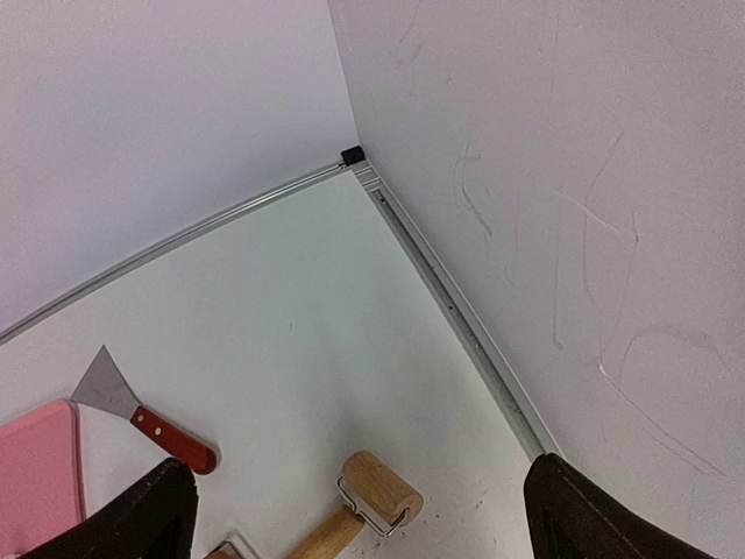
Q1. Does the handle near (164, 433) have to be shifted right or left in the frame to come in line with the gripper?
A1. right

Q2. Looking at the picture, would you say the handle is left or right of the rolling pin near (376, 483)?
A2. left

Q3. Would a 0.06 m forward shift leave the gripper's fingertips beyond the handle? Reply YES or NO.
A3. NO.

